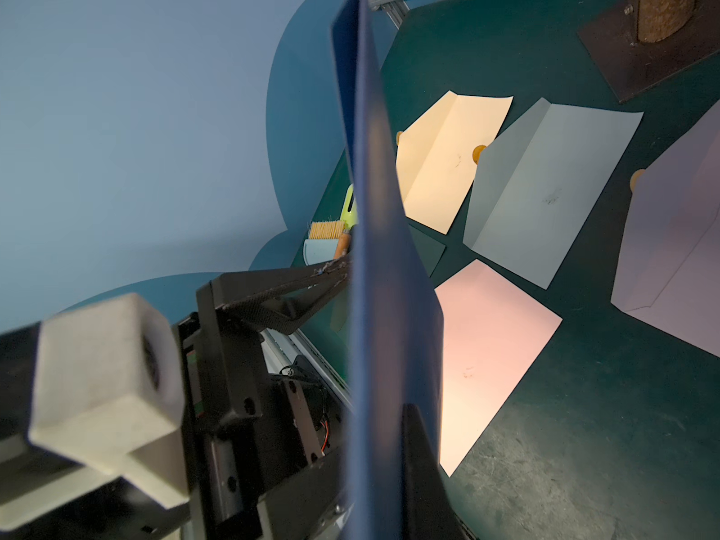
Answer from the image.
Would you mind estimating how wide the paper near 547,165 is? 142 mm.
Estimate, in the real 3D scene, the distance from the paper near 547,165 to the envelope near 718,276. 202 mm.
